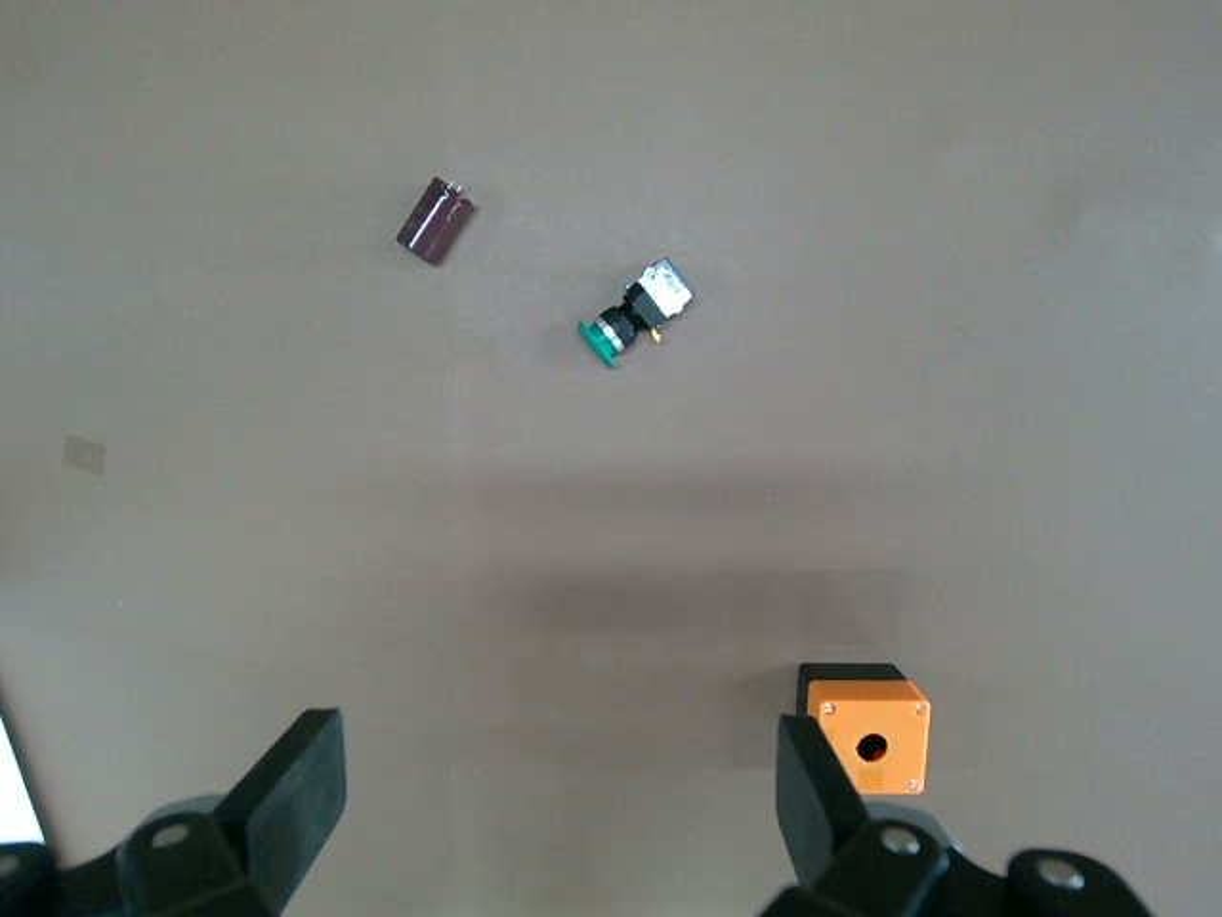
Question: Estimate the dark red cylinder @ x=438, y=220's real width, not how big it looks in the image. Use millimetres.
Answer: It's about 32 millimetres across.

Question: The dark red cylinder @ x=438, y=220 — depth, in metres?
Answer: It's 0.498 metres away.

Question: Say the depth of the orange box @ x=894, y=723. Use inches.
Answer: Approximately 20.2 inches.

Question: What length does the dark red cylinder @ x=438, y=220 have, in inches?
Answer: Somewhere around 2.1 inches.

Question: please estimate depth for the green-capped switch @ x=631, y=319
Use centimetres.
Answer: 51.0 centimetres.

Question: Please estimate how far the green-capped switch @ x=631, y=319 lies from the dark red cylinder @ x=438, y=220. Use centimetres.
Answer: About 14.6 centimetres.

